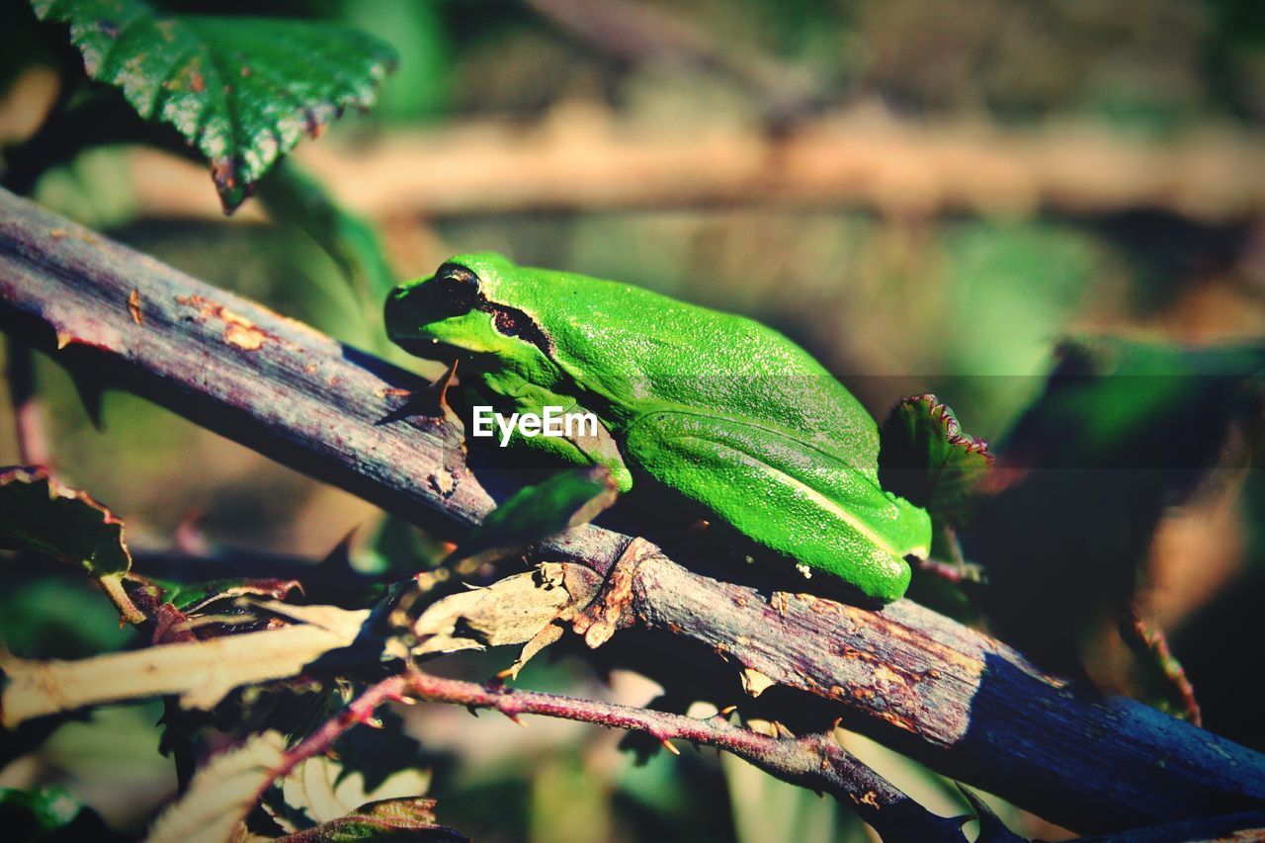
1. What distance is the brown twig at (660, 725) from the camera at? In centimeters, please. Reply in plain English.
In camera coordinates, the brown twig at (660, 725) has a depth of 6.6 centimetres.
